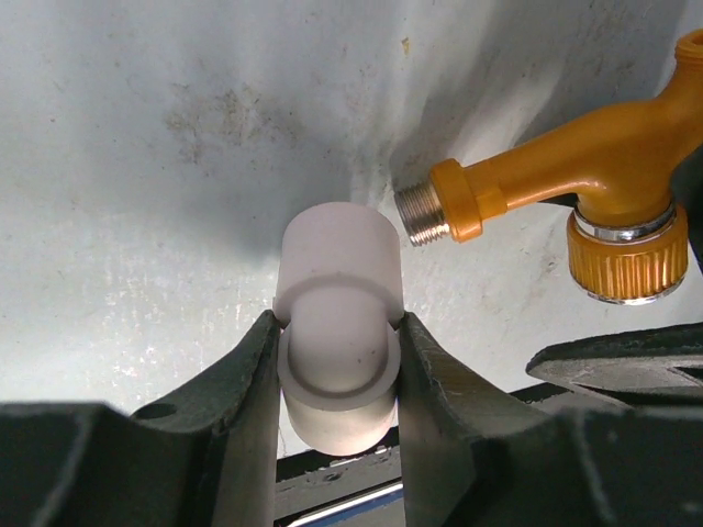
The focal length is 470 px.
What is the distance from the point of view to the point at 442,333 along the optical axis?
8.91 inches

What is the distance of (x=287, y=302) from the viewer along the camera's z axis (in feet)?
0.418

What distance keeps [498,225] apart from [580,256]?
39mm

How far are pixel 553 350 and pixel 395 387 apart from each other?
0.151 feet

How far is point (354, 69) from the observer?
0.130 metres

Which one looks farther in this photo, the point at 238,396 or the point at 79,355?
the point at 79,355

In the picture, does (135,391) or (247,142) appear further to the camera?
(135,391)

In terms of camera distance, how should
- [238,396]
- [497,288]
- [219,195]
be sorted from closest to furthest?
[238,396], [219,195], [497,288]

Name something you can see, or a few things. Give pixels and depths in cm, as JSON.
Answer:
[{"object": "white elbow fitting", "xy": [337, 265], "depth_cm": 12.4}]

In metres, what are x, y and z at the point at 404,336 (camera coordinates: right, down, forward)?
(0.014, 0.019, 0.122)

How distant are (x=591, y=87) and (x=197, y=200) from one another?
0.147 metres

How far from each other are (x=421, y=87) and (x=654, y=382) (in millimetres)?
107

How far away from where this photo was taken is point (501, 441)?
0.046 m

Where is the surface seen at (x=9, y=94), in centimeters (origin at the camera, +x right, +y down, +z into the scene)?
(-7.3, -3.6, 9.9)

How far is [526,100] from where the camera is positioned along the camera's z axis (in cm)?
16.4

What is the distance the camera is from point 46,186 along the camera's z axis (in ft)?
0.370

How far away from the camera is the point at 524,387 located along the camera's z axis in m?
0.307

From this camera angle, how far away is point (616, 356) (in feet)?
0.400
